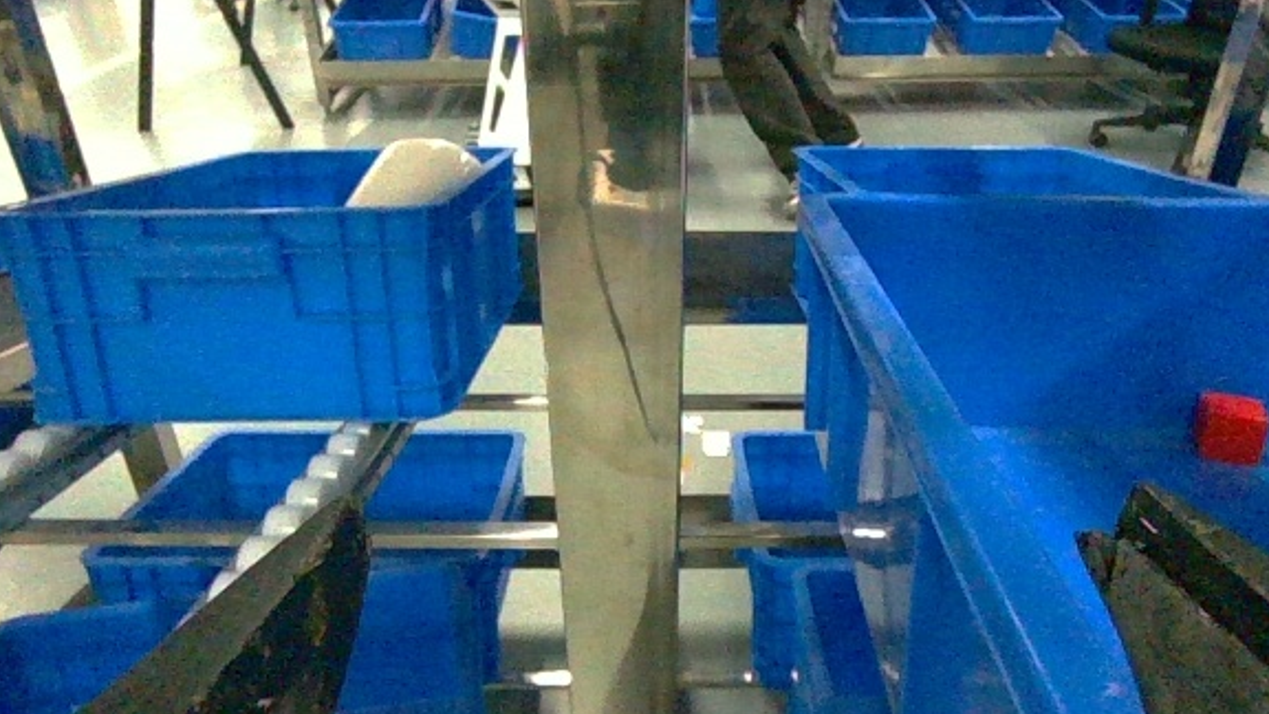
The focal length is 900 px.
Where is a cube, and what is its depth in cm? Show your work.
Position in the image: (1230, 426)
Endpoints: (1225, 463), (1237, 395)
Apparent span = sqrt((1237 - 1225)^2 + (463 - 395)^2) = 69 px
Actual span ≈ 4.6 cm
Distance from the camera = focal length * actual span / apparent span = 900 * 4.6 / 69 = 60.0 cm
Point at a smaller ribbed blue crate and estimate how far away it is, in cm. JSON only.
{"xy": [252, 300], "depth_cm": 63.3}
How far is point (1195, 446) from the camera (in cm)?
62.1
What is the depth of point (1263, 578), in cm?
8.0
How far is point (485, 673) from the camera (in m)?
1.009
